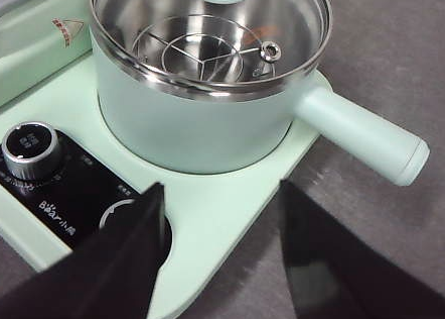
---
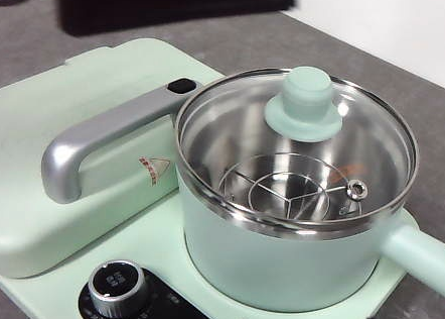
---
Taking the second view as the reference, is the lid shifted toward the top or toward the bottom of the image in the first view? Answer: toward the top
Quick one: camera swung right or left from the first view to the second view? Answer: left
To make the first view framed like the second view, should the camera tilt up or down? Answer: up
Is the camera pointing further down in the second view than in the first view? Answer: no
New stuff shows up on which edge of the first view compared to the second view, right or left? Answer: right
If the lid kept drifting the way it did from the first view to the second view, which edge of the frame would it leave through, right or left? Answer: right
